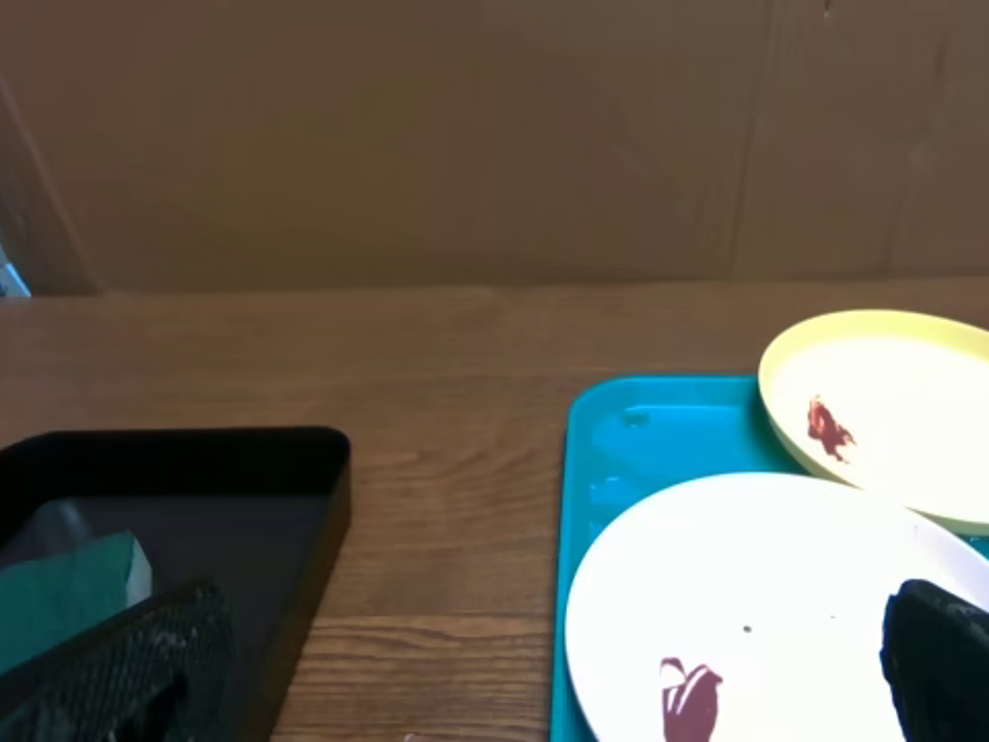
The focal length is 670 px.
### Which way must the yellow-green plate at x=940, y=419 move to reach the white plate at x=786, y=598, left or right?
left

### In the direction the gripper is pointing, would moving 6 centimetres leave the fingertips short of the white plate at x=786, y=598? Write 1 for yes and 0 for no.
1

### Would a 60 centimetres advance of the gripper leave its fingertips short of the spot where they're even with the yellow-green plate at x=940, y=419? Write 1 for yes and 0 for no.
0

